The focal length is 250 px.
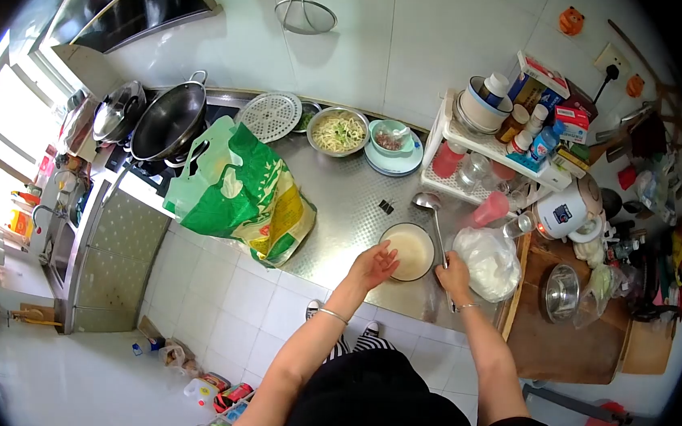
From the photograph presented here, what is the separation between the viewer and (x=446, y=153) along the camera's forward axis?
0.65m

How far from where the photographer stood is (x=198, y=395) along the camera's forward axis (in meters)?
0.90

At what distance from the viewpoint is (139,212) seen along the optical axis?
1104mm

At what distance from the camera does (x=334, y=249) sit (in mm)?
1236

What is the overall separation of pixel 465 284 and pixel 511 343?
292 mm

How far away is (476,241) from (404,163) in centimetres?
31.2

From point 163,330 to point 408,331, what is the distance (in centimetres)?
162.9

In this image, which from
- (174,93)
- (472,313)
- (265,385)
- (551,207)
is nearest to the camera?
(265,385)

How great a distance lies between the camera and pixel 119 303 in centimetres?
104.7

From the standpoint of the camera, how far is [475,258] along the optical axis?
554mm

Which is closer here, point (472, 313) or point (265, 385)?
point (265, 385)

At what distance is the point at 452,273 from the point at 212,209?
1.733 feet

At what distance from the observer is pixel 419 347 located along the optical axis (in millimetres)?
1235

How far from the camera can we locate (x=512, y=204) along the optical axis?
0.69m

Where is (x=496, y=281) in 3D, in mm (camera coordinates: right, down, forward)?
(412, 175, 543)

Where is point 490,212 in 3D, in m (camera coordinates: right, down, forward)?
(0.426, -0.005, 0.614)

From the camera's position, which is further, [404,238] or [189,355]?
[189,355]

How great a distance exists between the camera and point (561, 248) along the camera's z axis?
1.979 ft

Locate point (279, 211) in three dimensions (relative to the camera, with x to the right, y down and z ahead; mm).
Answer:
(-123, -4, 489)

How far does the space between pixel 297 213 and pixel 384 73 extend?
0.46m

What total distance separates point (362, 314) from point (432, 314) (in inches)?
27.55

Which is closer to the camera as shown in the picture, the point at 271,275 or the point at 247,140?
the point at 247,140

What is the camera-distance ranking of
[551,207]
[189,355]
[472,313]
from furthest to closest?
[189,355] → [551,207] → [472,313]
